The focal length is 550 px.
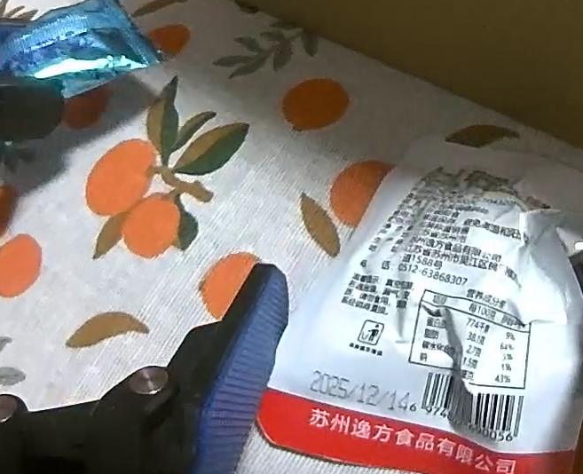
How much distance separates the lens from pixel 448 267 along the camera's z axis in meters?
0.11

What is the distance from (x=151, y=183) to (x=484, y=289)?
0.329 feet

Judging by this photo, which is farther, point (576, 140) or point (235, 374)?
point (576, 140)

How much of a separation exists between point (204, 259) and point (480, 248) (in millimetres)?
71

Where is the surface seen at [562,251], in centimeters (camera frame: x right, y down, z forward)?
(5.5, 0.4, 10.3)

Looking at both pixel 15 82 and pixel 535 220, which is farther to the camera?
pixel 15 82

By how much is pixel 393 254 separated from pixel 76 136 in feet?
0.38

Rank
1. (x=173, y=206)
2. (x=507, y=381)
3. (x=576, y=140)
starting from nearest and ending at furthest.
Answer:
(x=507, y=381), (x=576, y=140), (x=173, y=206)

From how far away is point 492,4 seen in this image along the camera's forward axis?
0.372 feet

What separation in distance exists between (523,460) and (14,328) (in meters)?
0.13

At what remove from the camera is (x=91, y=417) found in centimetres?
8.3

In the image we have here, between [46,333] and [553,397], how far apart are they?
4.97 inches

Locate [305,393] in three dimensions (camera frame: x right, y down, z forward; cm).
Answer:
(0.2, 3.3, 11.1)

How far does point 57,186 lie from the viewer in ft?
0.54

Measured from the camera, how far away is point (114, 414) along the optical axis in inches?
3.09

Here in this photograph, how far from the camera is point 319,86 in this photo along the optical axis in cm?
16.4

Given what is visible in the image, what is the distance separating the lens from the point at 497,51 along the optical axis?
0.13 metres

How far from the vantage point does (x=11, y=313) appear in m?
0.15

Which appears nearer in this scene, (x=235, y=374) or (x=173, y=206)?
(x=235, y=374)

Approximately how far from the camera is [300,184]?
0.487 feet

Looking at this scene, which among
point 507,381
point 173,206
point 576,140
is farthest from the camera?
point 173,206

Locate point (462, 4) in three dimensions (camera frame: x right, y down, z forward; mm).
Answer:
(41, -56, 120)

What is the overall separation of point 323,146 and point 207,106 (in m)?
0.04
